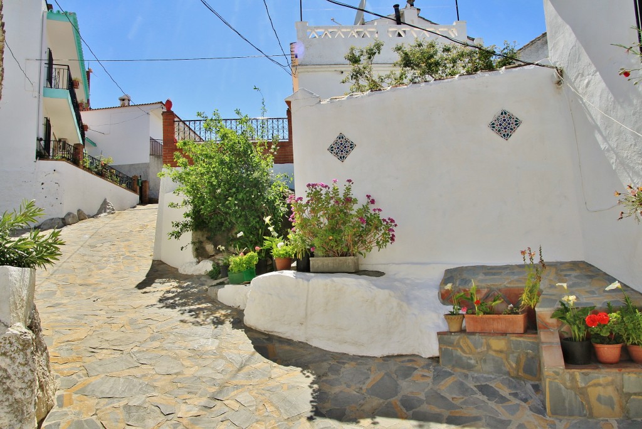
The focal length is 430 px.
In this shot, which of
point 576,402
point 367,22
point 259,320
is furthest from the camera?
point 367,22

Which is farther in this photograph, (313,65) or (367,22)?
(367,22)

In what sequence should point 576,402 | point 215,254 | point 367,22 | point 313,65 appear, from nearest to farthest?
point 576,402 → point 215,254 → point 313,65 → point 367,22

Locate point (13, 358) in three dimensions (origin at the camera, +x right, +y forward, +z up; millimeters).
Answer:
(-2363, 3326, -1103)

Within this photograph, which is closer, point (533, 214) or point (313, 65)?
point (533, 214)

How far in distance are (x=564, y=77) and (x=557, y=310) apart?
11.9 ft

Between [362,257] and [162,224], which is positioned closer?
[362,257]

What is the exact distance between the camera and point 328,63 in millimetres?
12812

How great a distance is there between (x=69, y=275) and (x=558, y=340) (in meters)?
8.82

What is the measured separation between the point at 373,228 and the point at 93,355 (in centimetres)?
400

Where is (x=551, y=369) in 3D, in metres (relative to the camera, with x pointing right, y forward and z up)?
(2.14, 4.01, -1.43)

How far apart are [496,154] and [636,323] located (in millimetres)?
3196

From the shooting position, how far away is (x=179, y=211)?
11039 millimetres

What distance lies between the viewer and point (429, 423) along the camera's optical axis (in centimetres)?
391

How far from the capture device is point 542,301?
4.94 metres

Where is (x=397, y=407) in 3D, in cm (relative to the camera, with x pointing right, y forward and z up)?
(74, 420, -187)

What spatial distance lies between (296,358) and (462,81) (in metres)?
4.83

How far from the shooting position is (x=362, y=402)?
4.32m

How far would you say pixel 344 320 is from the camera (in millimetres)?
5707

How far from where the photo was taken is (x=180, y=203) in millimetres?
11016

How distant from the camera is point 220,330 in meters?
6.05

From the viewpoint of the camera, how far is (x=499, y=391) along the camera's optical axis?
437 centimetres

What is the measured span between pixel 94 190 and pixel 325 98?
9558 mm
